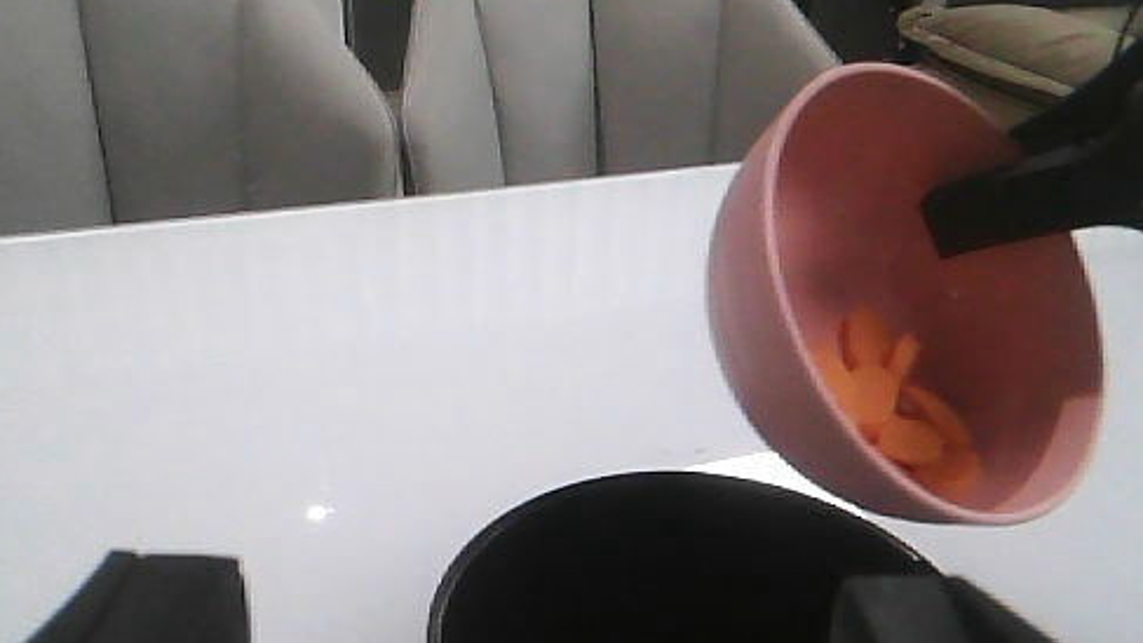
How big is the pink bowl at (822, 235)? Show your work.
True span ≈ 12.9 cm
Opposite edges: (905, 69), (905, 517)
Apparent span = 517 - 69 = 448 px
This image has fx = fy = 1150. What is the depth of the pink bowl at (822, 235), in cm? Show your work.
Distance = focal length * true span / apparent span = 1150 * 12.9 / 448 = 33.1 cm
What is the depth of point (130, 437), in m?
0.593
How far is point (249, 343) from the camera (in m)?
0.683
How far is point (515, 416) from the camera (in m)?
0.622
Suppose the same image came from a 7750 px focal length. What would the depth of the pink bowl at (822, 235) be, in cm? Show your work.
Distance = focal length * true span / apparent span = 7750 * 12.9 / 448 = 223.2 cm
